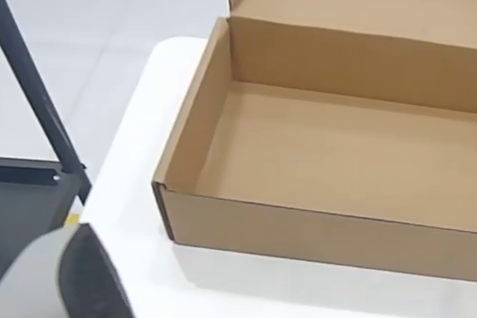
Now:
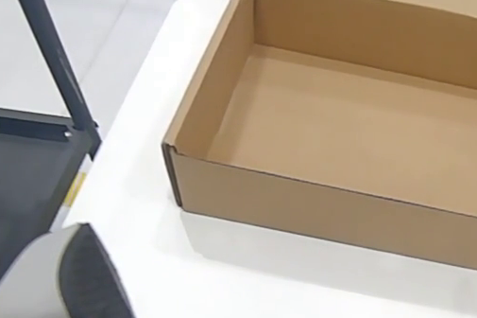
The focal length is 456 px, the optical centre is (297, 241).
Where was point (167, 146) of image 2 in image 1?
[157, 183]
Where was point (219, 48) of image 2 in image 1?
[200, 88]
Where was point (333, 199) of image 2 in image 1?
[316, 222]
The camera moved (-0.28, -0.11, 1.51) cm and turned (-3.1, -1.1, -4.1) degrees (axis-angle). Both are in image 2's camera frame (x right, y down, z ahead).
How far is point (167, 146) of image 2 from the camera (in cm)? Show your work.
In image 1: (157, 183)
Lens distortion: small
With the camera's turn undone = (157, 183) rotated by (3.1, 1.1, 4.1) degrees = (171, 149)
Parallax in x = 171 - 167 = 4 px, too small to triangulate
Depth by eye ≈ 26.9 cm
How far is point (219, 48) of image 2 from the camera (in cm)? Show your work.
In image 1: (200, 88)
Lens distortion: small
With the camera's turn undone = (200, 88) rotated by (3.1, 1.1, 4.1) degrees = (219, 54)
Parallax in y = 54 - 48 = 6 px, too small to triangulate
Depth by eye ≈ 32.8 cm
